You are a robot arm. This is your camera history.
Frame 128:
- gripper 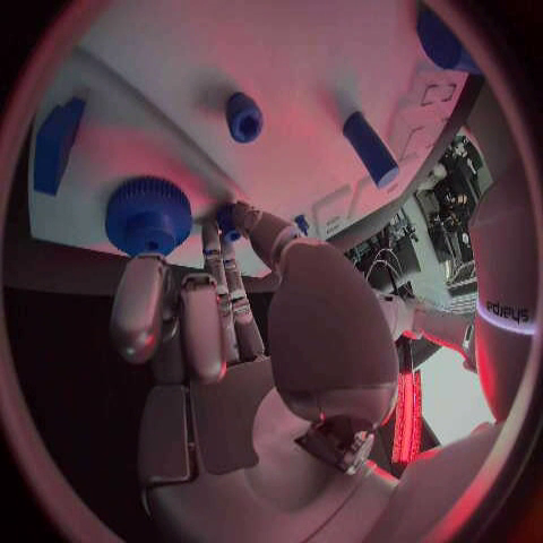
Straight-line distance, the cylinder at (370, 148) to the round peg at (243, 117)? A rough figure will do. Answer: 0.07 meters
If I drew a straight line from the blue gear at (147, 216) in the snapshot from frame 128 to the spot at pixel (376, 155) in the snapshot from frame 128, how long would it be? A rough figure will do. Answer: 0.13 meters
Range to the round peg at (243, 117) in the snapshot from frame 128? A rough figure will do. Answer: 0.04 meters
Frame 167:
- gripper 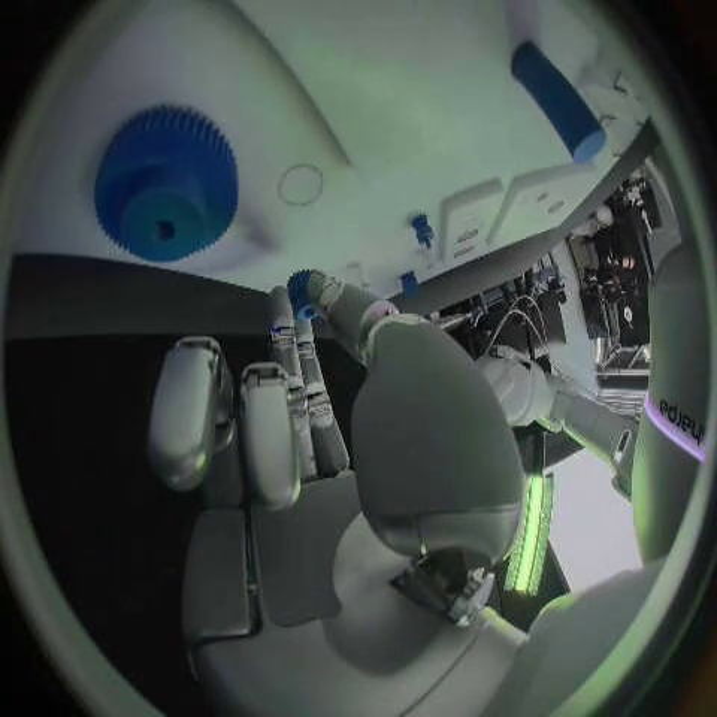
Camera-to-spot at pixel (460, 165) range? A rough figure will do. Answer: 0.09 meters
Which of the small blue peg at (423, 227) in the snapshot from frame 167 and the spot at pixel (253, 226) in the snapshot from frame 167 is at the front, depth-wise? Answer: the spot at pixel (253, 226) in the snapshot from frame 167
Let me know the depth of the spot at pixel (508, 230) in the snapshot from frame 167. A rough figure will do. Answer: 0.18 meters
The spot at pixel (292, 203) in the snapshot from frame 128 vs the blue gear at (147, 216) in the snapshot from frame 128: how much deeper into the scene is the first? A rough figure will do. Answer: 0.09 meters
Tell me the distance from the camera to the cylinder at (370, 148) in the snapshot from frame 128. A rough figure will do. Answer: 0.06 meters
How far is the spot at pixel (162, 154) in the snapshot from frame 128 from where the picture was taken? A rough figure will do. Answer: 0.06 meters
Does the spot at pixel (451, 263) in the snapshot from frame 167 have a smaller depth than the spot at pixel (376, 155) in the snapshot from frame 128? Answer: no
